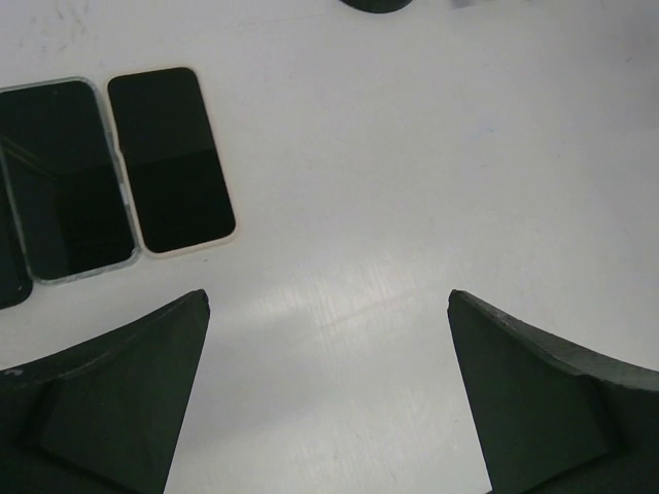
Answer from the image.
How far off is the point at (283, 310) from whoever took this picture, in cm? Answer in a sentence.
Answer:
Looking through the camera, the point at (283, 310) is about 32.1 cm away.
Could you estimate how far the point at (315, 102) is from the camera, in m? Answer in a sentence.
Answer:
Relative to the camera, the point at (315, 102) sits at a depth of 0.355 m.
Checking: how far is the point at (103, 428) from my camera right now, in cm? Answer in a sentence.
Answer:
Measured from the camera, the point at (103, 428) is 8.2 cm away.
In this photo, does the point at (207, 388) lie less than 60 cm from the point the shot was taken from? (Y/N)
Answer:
Y
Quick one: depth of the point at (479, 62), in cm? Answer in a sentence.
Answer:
The distance between the lens and the point at (479, 62) is 40.0 cm.
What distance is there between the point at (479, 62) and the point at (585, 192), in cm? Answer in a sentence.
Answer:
The distance of the point at (479, 62) from the point at (585, 192) is about 16.8 cm.
